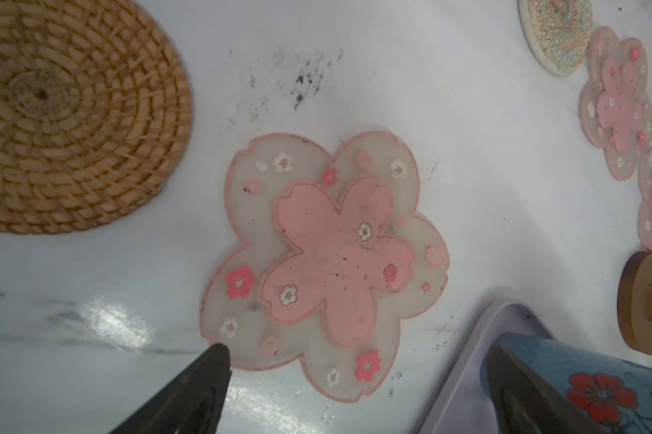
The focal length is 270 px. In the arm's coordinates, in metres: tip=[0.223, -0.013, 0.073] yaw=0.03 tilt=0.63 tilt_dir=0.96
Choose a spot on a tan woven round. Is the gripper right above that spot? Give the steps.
Tan woven round: at (65, 113)
Spot straight below the gripper: (310, 305)
Error right in the image ≈ -0.104 m
Error up in the image ≈ 0.089 m
Image right, in the arm's axes = (cos(yaw), sin(yaw)) = (cos(0.03), sin(0.03)) = (1.000, 0.030)
Image up, in the arm's axes = (-sin(yaw), cos(yaw)) = (-0.030, 1.000)
Move = error right × image right + error up × image up = -0.104 × (1.000, 0.030) + 0.089 × (-0.030, 1.000) = (-0.107, 0.086) m
New position = tip + move = (0.223, -0.013) + (-0.107, 0.086) = (0.116, 0.073) m
Length of the move = √((-0.107)² + 0.086²) = 0.137 m
Lined up (within 0.02 m)? 0.137 ≥ 0.02, so no
